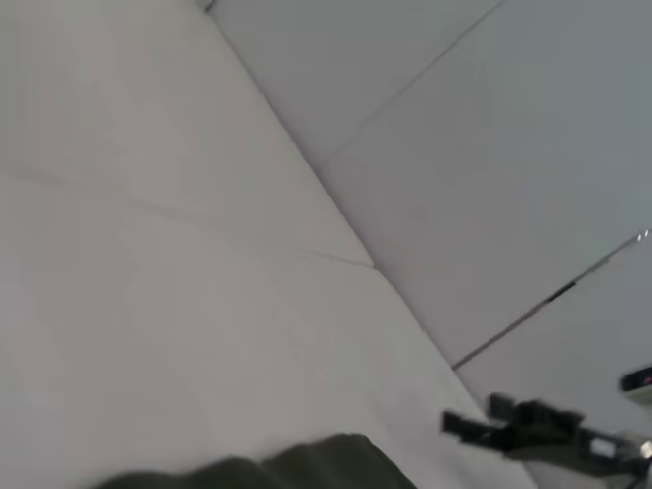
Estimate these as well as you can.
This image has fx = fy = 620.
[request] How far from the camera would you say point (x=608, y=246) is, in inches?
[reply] 29.5 in
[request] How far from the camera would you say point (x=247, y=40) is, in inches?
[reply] 39.9 in
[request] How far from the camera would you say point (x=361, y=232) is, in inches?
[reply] 35.2 in
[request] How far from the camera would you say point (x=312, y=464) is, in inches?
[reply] 16.5 in
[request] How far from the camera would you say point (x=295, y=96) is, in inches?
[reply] 38.0 in
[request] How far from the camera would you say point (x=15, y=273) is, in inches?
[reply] 12.9 in
